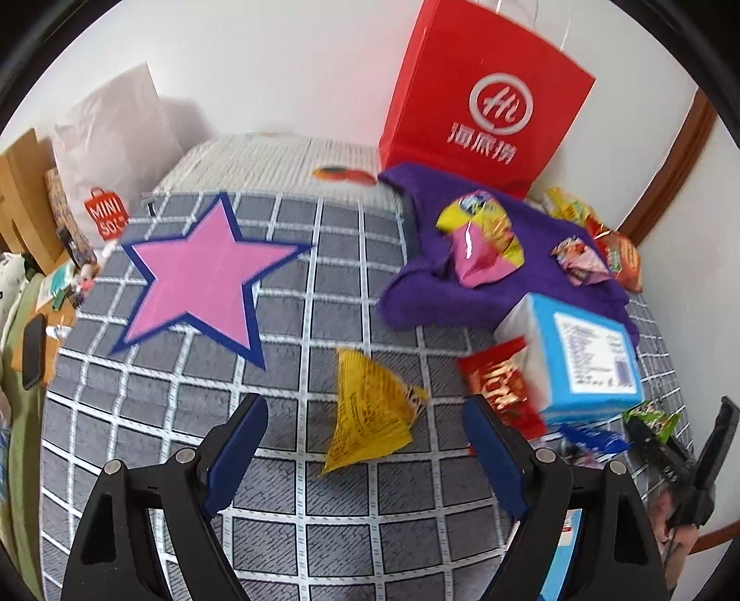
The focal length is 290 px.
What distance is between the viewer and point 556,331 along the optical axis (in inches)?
6.65

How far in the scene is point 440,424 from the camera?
177mm

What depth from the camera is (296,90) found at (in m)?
0.31

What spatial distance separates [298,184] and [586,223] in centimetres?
47.5

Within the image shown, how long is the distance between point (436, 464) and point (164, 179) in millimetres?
421

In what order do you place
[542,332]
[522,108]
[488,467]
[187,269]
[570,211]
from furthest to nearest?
[570,211] → [522,108] → [187,269] → [542,332] → [488,467]

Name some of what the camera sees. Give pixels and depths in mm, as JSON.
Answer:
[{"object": "yellow packet", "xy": [370, 412], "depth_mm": 128}, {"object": "pink-yellow packet", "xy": [481, 250], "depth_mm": 233}, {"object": "red paper bag", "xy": [486, 102], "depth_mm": 237}, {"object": "blue box", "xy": [583, 356], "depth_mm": 163}, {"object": "red packet", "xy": [504, 389], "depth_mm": 166}]

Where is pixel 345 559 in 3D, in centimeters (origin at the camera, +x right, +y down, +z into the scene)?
(-1.1, 13.4, 11.6)

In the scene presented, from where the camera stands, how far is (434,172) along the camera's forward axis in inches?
12.26

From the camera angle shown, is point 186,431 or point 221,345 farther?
point 221,345

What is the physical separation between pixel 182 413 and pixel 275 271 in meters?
0.13

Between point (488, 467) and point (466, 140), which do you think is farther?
point (466, 140)

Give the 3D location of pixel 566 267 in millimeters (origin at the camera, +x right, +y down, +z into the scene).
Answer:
(268, -69, 304)

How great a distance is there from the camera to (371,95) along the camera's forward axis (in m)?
0.33

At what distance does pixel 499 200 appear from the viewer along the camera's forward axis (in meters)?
0.33

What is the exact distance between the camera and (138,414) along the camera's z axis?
130 millimetres

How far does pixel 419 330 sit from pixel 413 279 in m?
0.04

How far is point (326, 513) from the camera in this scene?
133 millimetres
